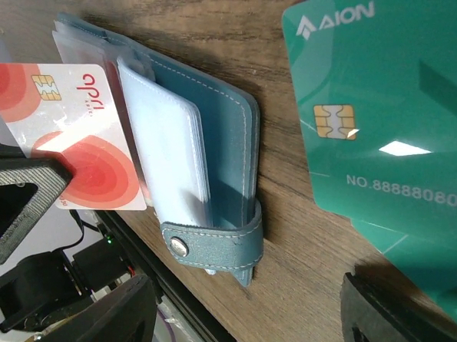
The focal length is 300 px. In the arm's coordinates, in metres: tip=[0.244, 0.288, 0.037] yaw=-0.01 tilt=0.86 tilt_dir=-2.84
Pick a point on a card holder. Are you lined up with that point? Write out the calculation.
Card holder: pixel (227, 244)
Where the gripper would land, going straight down: (302, 249)
Error right in the image: about -0.017 m
Error up in the image: about 0.004 m
Image right, in the arm's axes = (cos(yaw), sin(yaw)) = (cos(-0.01), sin(-0.01)) = (1.000, -0.010)
Image up, in the arm's axes = (-sin(yaw), cos(yaw)) = (0.010, 1.000)
Move = error right * image right + error up * image up = -0.017 * (1.000, -0.010) + 0.004 * (0.010, 1.000) = (-0.017, 0.004) m
New position = tip + move = (0.244, 0.288) + (-0.017, 0.004) = (0.227, 0.292) m
Length of the move = sqrt((-0.017)^2 + 0.004^2) = 0.017 m
Lined up (within 0.02 m)? 0.017 < 0.02, so yes
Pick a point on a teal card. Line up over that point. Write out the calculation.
Teal card: pixel (392, 77)
Where the gripper would land, going straight down: (302, 249)
Error right in the image: about 0.015 m
Error up in the image: about 0.067 m
Image right, in the arm's axes = (cos(yaw), sin(yaw)) = (cos(-0.01), sin(-0.01)) = (1.000, -0.010)
Image up, in the arm's axes = (-sin(yaw), cos(yaw)) = (0.010, 1.000)
Move = error right * image right + error up * image up = 0.015 * (1.000, -0.010) + 0.067 * (0.010, 1.000) = (0.016, 0.067) m
New position = tip + move = (0.244, 0.288) + (0.016, 0.067) = (0.260, 0.355) m
Length of the move = sqrt(0.016^2 + 0.067^2) = 0.069 m
Already lined up (within 0.02 m)? 0.069 >= 0.02, so no
